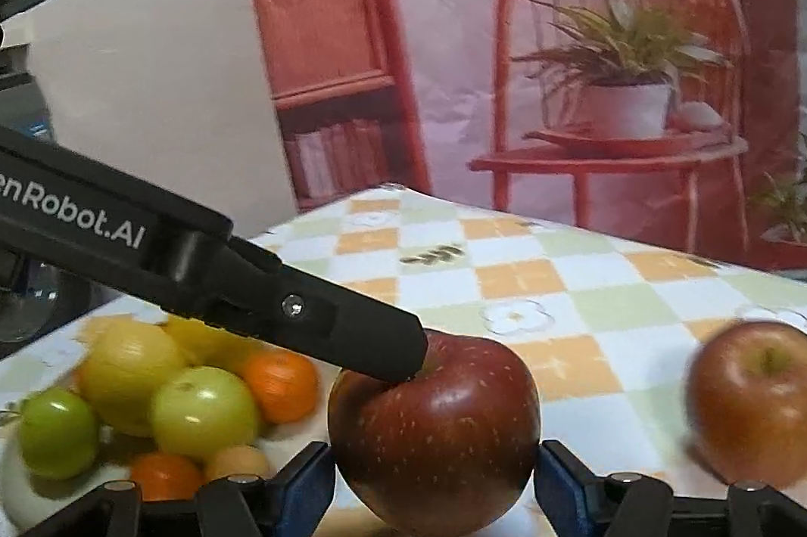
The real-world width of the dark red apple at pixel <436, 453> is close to 2.0 inches.
